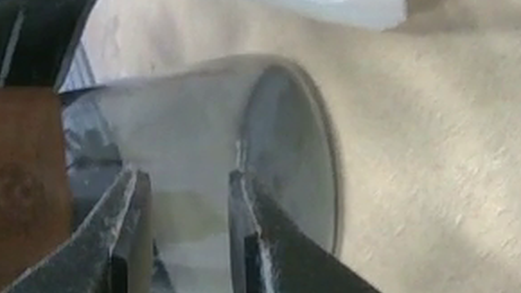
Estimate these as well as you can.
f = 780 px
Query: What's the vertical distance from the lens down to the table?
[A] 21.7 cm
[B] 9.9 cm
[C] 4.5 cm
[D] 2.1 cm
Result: B
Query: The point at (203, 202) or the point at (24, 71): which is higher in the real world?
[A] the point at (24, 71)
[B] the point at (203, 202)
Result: A
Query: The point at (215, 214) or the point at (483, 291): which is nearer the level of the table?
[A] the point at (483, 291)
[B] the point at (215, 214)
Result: A
